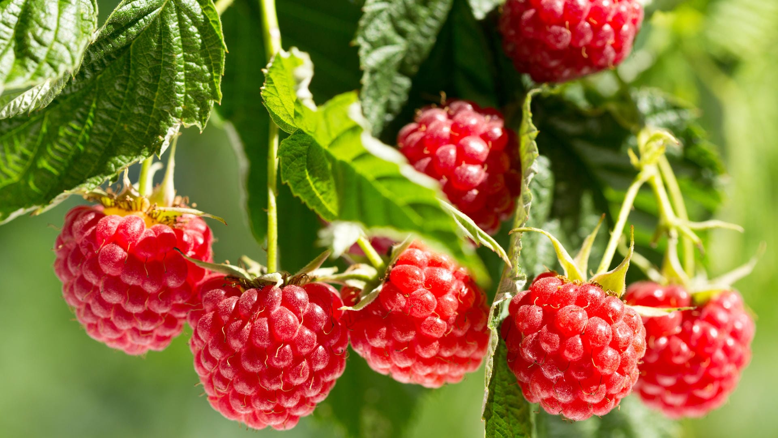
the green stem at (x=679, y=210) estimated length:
1.9 cm.
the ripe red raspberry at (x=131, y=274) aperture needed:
2.0 cm.
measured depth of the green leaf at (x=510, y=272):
13.0 cm.
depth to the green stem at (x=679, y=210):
16.0 cm.
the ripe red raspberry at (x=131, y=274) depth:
13.3 cm.
